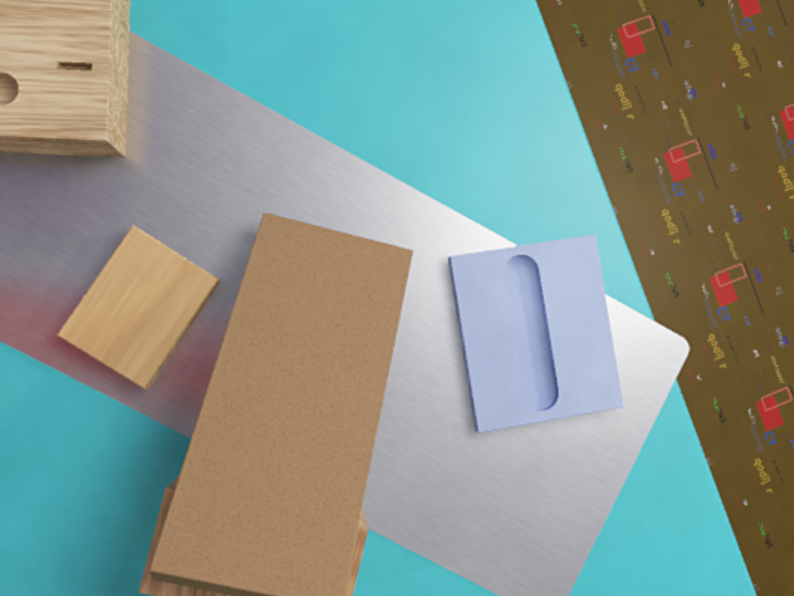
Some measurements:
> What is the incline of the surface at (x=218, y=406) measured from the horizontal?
About 26 deg
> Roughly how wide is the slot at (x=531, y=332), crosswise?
About 23 mm
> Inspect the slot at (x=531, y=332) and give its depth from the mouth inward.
About 8 mm
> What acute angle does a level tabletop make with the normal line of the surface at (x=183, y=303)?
About 90 deg
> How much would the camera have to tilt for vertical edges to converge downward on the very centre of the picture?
About 5 deg
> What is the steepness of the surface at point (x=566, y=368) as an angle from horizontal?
About 0 deg
